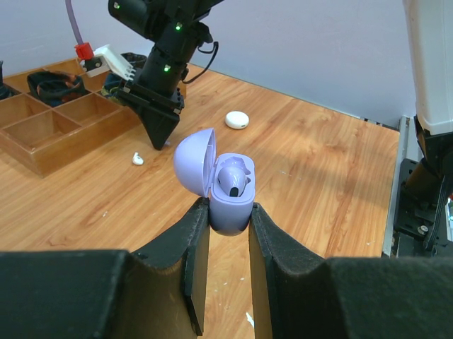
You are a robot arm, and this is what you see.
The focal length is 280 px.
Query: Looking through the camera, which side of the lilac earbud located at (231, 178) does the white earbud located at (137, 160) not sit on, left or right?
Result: right
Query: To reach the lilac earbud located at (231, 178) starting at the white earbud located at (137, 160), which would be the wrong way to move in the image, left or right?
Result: left
